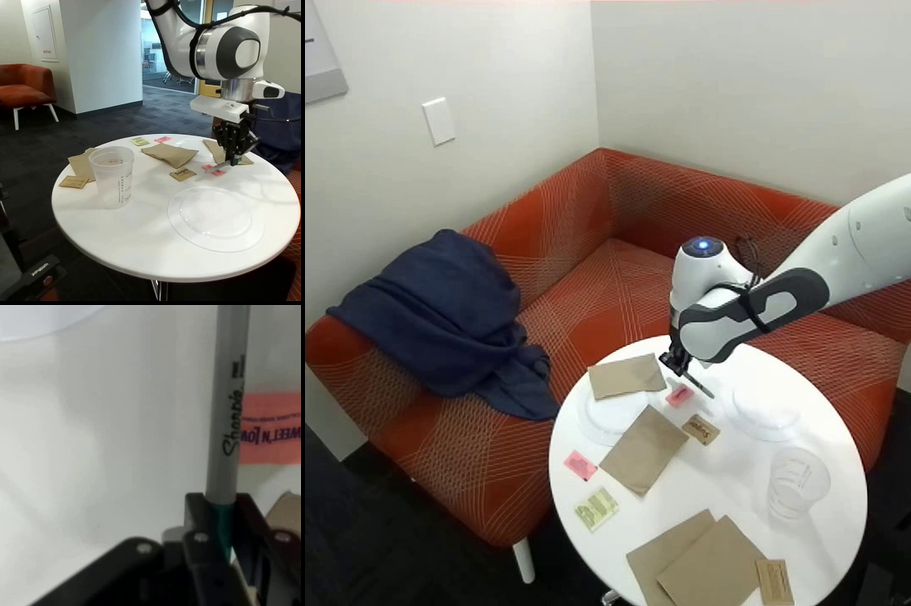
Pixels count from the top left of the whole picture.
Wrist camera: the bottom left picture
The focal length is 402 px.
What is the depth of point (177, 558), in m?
0.125
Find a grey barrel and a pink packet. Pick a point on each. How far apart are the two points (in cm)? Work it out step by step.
Grey barrel: pixel (229, 404), depth ≈ 14.8 cm
Pink packet: pixel (294, 428), depth ≈ 18.5 cm
Offset across the image ≈ 3.8 cm
Depth offset = 18.5 - 14.8 = 3.7 cm
Distance = sqrt(offset across the image^2 + depth offset^2) = sqrt(3.8^2 + 3.7^2) = 5.3 cm
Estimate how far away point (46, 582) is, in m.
0.217
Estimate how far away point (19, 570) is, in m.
0.214
